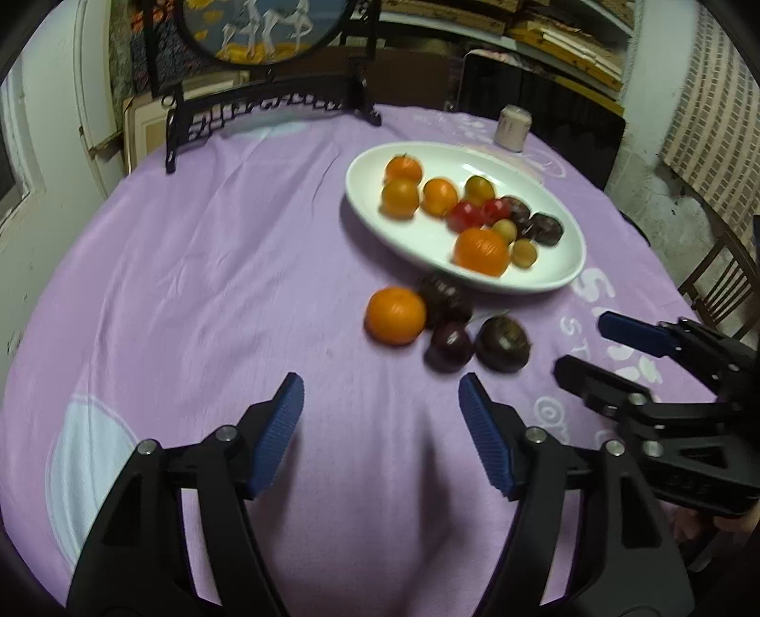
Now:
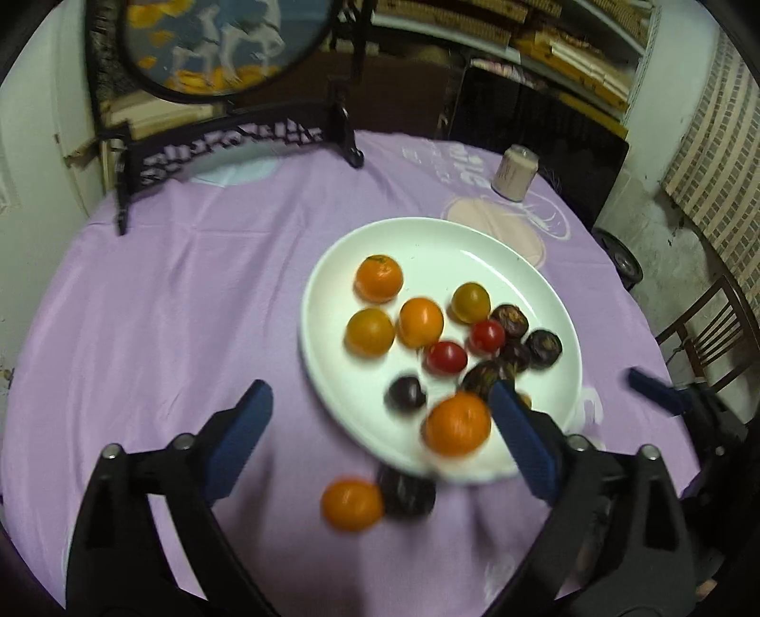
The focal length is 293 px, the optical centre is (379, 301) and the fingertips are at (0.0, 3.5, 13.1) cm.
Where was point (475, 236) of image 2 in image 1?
[480, 158]
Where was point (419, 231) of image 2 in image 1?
[433, 152]
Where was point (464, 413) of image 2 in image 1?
[484, 237]
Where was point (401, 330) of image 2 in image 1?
[425, 202]
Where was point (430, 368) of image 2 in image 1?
[452, 227]
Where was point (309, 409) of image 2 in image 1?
[351, 252]
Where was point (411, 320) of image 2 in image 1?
[432, 192]
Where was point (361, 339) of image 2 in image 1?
[392, 196]
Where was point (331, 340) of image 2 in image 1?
[369, 205]
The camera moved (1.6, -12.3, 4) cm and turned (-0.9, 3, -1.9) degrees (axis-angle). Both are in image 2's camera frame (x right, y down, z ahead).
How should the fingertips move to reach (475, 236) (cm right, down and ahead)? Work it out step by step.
Same point in image 1: (480, 158)
Lens distortion: too large to triangulate
Estimated depth ~ 30.9 cm
Right of the camera ~ 10.7 cm
Down from the camera ~ -7.2 cm
Offset = (right, down, depth) - fingertips = (10.7, -7.2, 30.9) - (0.0, 3.5, 13.1) = (10.7, -10.7, 17.8) cm
Between the fingers? no
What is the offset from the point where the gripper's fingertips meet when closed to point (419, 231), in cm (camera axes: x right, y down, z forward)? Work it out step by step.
Same point in image 1: (433, 152)
Lens distortion: too large to triangulate
Estimated depth ~ 30.4 cm
Right of the camera ~ 4.2 cm
Down from the camera ~ -7.5 cm
Offset = (right, down, depth) - fingertips = (4.2, -7.5, 30.4) - (0.0, 3.5, 13.1) = (4.2, -11.0, 17.3) cm
Between the fingers? no
